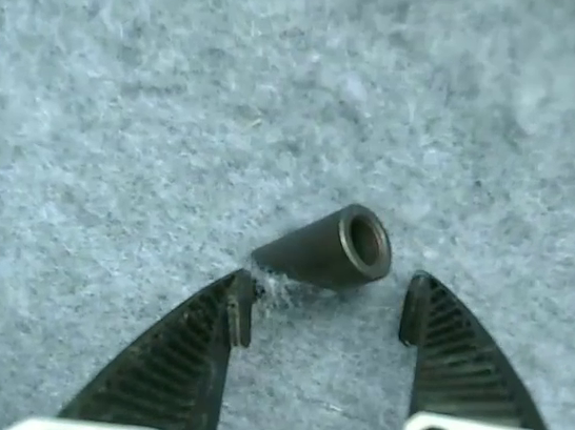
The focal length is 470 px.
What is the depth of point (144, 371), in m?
0.088
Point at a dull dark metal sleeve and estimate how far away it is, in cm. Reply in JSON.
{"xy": [318, 249], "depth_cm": 11.1}
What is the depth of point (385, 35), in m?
0.112
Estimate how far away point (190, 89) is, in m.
0.125
